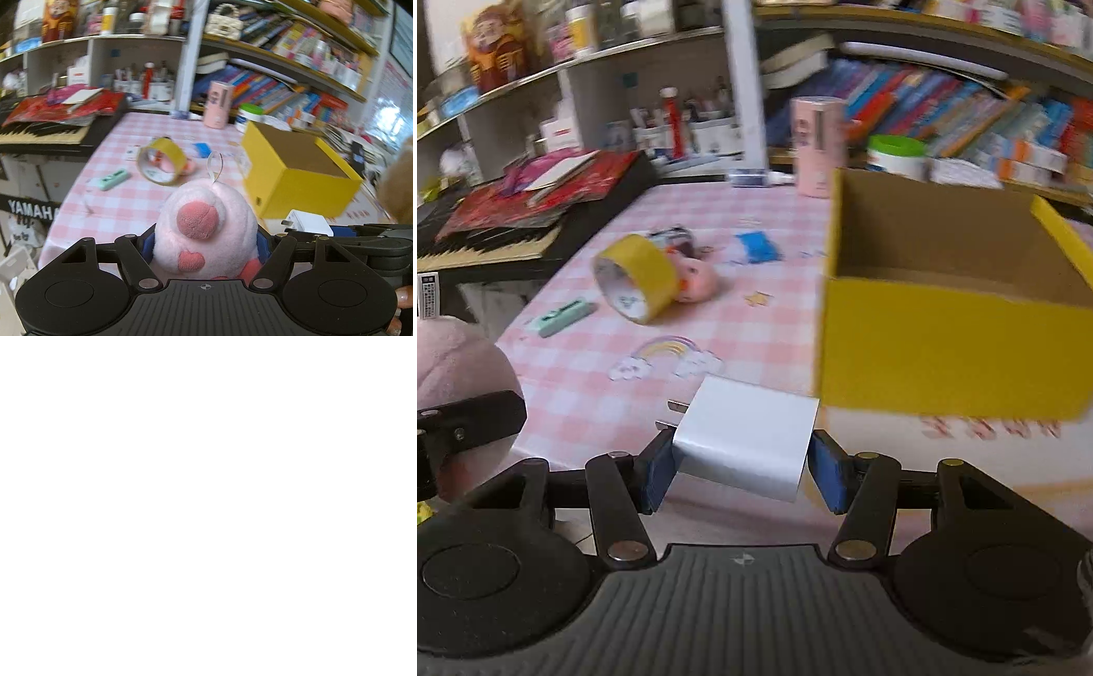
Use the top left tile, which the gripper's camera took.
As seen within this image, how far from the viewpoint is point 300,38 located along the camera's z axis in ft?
2.133

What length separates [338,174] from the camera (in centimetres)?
41.4

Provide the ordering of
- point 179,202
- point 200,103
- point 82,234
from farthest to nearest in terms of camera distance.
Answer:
point 200,103 > point 82,234 > point 179,202

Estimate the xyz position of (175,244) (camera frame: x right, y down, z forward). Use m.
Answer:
(-0.017, 0.041, 0.099)

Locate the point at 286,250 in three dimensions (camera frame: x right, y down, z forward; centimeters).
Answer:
(3.8, 3.8, 8.0)

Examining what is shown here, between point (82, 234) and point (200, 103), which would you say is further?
point (200, 103)

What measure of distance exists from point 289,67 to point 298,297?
3.055 ft

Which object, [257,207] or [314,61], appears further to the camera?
[314,61]

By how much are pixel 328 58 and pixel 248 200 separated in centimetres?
78.1

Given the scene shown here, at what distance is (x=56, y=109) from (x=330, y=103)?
1.202m

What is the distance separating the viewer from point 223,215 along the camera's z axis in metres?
0.106

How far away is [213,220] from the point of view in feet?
0.329

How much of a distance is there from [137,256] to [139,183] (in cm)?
31.3

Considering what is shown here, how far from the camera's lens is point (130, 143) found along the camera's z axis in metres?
0.488

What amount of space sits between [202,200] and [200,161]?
0.373 m

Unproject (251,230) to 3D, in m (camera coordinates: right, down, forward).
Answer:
(0.027, 0.037, 0.111)

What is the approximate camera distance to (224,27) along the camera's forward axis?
0.560 m

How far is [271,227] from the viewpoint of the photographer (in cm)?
33.7

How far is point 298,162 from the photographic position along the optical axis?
541 mm

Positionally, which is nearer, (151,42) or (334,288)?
(334,288)

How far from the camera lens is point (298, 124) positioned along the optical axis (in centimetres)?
82.4

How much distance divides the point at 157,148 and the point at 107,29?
2.061 ft

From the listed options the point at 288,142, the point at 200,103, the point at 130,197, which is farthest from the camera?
the point at 200,103
